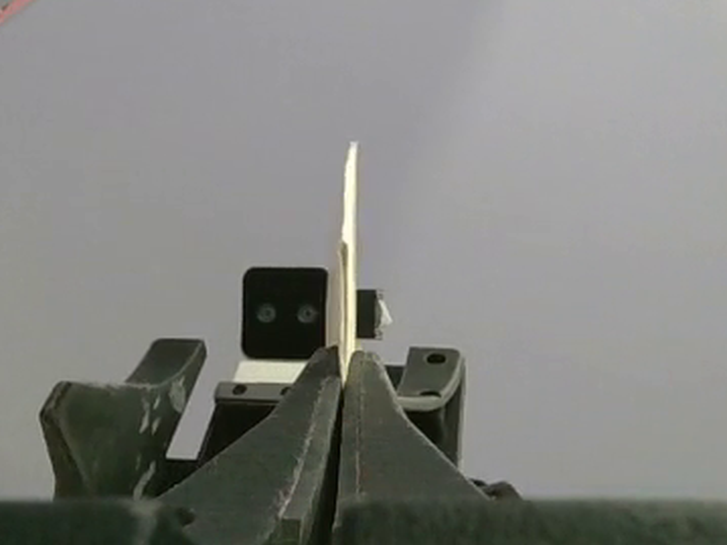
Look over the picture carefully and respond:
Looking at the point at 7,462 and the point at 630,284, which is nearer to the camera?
the point at 630,284

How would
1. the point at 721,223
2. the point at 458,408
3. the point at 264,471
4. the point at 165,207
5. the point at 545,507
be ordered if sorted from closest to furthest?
the point at 545,507
the point at 264,471
the point at 458,408
the point at 721,223
the point at 165,207

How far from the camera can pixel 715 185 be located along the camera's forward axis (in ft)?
2.40

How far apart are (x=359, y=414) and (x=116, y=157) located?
76.7 cm

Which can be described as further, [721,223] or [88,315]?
[88,315]

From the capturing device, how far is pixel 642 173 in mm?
739

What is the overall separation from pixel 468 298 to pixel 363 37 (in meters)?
0.28

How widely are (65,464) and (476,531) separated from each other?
0.21m

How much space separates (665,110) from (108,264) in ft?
1.86

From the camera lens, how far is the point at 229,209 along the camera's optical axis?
2.623ft

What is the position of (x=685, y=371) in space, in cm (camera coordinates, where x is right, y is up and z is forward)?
(30.0, -9.2, 73.0)

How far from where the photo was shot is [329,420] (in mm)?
109

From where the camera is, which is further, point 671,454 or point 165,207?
point 165,207

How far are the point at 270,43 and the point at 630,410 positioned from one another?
501mm

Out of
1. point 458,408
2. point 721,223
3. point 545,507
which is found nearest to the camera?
point 545,507

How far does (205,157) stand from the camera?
2.644 feet

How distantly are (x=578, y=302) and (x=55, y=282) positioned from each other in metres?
0.52

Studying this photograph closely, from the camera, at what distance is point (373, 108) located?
0.78m

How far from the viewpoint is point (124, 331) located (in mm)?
807

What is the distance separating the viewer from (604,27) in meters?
0.75

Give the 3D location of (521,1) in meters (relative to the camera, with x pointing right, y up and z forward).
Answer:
(0.153, 0.263, 0.761)

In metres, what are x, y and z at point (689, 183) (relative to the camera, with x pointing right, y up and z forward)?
(0.305, 0.083, 0.733)

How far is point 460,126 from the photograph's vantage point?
0.77 m
